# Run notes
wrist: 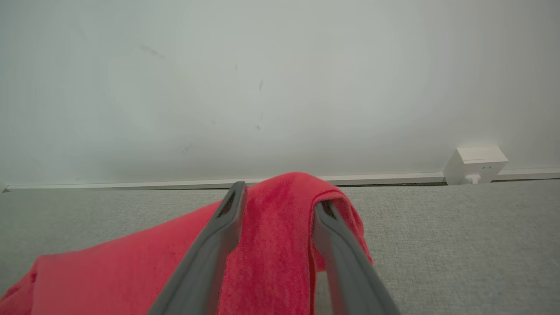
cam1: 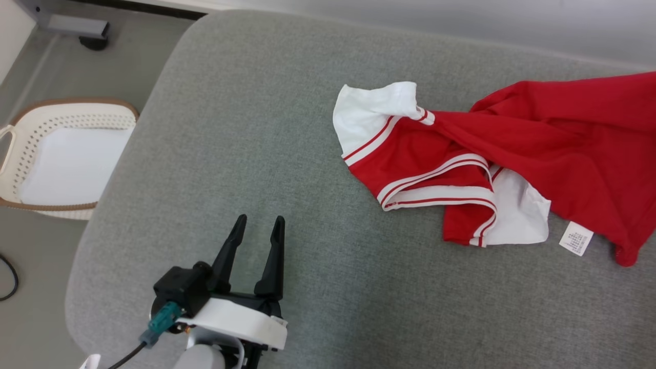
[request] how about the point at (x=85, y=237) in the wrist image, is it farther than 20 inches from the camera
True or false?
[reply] false
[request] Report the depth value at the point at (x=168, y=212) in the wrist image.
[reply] The point at (x=168, y=212) in the wrist image has a depth from the camera of 9.7 inches.
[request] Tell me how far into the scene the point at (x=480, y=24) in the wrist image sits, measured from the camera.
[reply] The point at (x=480, y=24) in the wrist image appears at a camera distance of 9.5 inches.
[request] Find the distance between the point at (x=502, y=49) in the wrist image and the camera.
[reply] The point at (x=502, y=49) in the wrist image appears at a camera distance of 10.1 inches.
